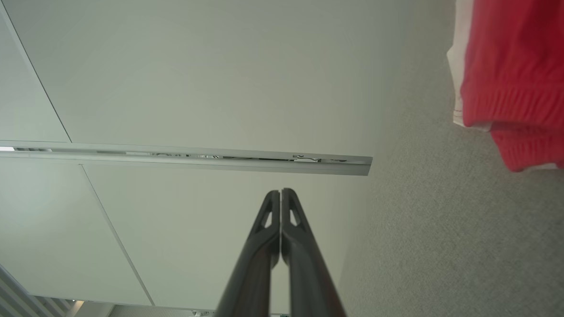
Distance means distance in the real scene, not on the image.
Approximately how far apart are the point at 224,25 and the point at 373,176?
49.7cm

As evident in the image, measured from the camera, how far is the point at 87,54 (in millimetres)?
616

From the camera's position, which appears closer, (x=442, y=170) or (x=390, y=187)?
(x=442, y=170)

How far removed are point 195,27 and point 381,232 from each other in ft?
1.995

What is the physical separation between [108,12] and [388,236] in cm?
77.8

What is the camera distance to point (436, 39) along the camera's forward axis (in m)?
0.243

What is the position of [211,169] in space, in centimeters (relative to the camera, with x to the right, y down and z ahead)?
(-23.5, 3.6, 77.7)

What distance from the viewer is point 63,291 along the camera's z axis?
3.304ft

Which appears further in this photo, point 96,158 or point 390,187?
point 96,158

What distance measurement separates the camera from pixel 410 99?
284 millimetres

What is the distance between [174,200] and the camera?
842 mm

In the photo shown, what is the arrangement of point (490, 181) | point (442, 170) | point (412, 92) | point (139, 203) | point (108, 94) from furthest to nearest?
point (139, 203)
point (108, 94)
point (412, 92)
point (442, 170)
point (490, 181)

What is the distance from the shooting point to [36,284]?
3.239 feet

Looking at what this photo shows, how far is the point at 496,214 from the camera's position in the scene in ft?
0.510

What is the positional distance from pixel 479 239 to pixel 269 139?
0.611 meters

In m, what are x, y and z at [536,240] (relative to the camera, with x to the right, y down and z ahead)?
(0.150, 0.048, 0.129)

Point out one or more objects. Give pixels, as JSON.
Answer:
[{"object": "garment", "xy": [522, 76]}]

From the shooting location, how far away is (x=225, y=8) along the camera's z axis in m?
0.568
